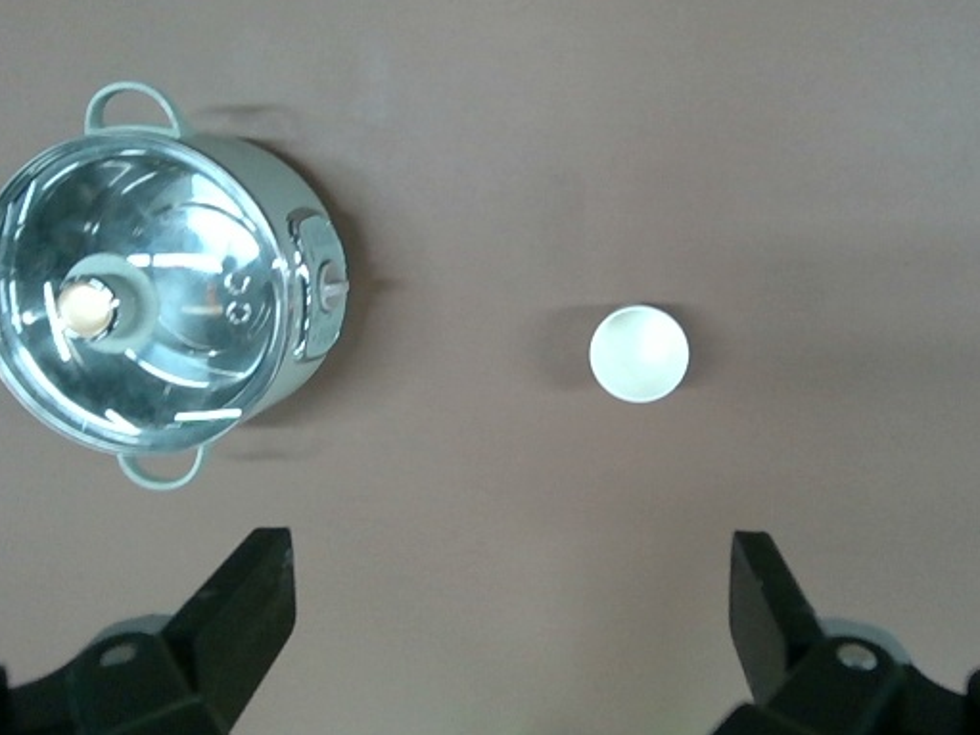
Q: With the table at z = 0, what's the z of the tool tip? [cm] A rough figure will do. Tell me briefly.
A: The tool tip's height over the table is 51cm.
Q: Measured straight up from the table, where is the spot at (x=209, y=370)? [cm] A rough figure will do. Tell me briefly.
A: Measured up from the table, the spot at (x=209, y=370) is at 8cm.
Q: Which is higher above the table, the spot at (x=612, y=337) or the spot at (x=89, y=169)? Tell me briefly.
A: Of the spot at (x=612, y=337) and the spot at (x=89, y=169), the spot at (x=89, y=169) is higher.
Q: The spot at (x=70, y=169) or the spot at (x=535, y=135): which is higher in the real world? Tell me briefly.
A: Of the spot at (x=70, y=169) and the spot at (x=535, y=135), the spot at (x=70, y=169) is higher.
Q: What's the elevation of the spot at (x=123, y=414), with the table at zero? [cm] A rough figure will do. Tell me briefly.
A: The spot at (x=123, y=414) is 11cm above the table.
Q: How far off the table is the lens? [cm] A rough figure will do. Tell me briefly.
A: The lens's height over the table is 66cm.
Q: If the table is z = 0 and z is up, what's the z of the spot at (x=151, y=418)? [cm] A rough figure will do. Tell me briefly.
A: The spot at (x=151, y=418) is 11cm above the table.
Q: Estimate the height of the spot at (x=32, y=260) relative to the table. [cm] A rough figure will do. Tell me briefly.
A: The spot at (x=32, y=260) is 12cm above the table.
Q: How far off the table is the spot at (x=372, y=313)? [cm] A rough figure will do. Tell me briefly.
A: Relative to the table, the height of the spot at (x=372, y=313) is 0cm.
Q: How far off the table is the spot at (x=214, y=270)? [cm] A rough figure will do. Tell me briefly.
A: Measured up from the table, the spot at (x=214, y=270) is at 7cm.
